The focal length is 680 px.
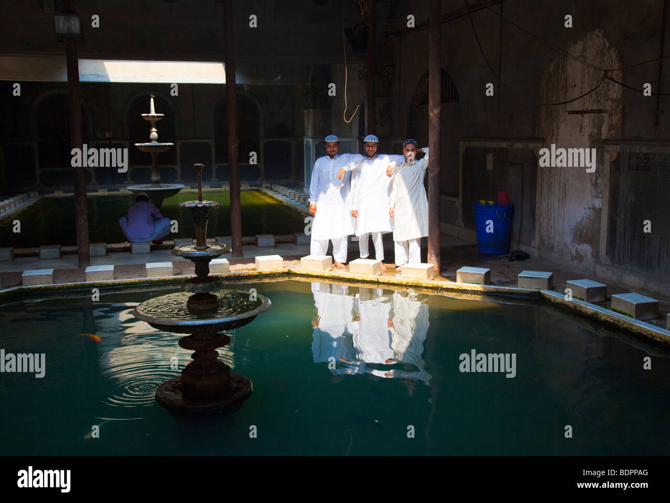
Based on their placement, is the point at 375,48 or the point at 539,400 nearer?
the point at 539,400

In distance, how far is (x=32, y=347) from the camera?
621 centimetres

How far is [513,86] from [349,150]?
690 cm

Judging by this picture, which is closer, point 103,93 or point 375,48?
point 375,48

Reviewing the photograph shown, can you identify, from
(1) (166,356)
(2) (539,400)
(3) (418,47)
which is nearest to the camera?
(2) (539,400)

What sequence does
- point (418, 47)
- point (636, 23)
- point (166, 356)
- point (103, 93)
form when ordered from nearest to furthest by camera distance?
point (166, 356) → point (636, 23) → point (418, 47) → point (103, 93)

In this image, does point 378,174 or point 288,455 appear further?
point 378,174

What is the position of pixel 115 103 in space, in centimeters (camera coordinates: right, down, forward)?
(-677, -456, 2105)

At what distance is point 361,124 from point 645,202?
8905 millimetres

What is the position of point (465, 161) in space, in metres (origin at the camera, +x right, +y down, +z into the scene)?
(2.15, -1.48, 11.25)

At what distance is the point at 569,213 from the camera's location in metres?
8.74

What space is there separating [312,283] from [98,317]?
2.73 meters

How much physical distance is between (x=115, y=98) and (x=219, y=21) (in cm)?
1130

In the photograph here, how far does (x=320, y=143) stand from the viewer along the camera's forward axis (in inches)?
710

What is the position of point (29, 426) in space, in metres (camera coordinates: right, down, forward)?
(-2.07, 1.19, 4.63)

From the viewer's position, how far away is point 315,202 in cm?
927

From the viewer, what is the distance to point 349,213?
9.34 m

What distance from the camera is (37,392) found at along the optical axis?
521 centimetres

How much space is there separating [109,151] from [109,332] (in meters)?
15.8

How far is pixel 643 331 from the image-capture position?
6221mm

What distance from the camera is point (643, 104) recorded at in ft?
24.2

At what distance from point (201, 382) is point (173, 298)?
733mm

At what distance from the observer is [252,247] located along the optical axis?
10.8m
